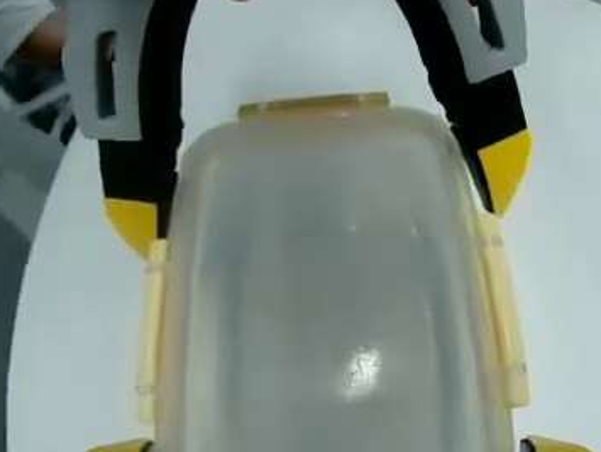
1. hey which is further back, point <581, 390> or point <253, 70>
point <253, 70>
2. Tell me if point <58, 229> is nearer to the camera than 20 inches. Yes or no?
yes
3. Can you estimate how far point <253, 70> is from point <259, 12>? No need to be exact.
5 inches
